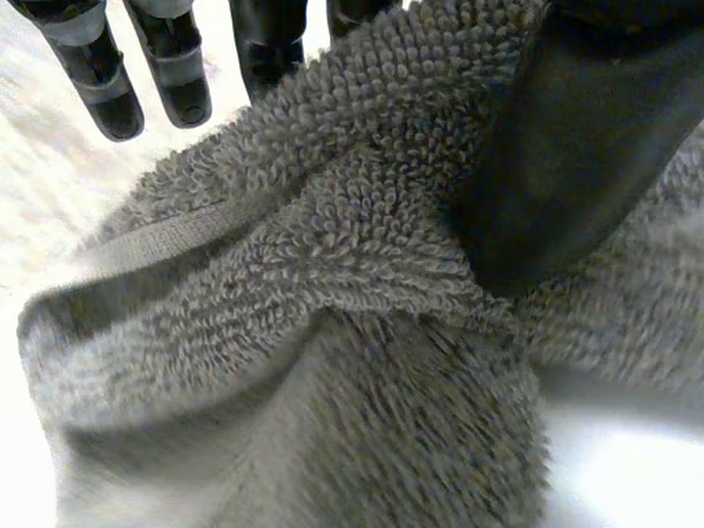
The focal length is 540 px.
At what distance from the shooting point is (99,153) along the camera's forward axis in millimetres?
525

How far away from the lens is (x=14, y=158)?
1.568 feet

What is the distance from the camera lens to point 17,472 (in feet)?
0.84

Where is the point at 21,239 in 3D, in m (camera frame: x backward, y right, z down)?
(-0.484, -0.299, -0.022)

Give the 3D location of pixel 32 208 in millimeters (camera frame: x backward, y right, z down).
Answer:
(-489, -291, -51)

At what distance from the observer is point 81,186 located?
1.689ft

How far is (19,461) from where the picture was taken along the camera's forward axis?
0.26 m

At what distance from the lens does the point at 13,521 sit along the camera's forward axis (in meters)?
0.23

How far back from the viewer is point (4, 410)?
1.014 feet

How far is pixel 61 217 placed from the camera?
0.50 m

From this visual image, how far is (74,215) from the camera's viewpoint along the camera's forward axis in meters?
0.51
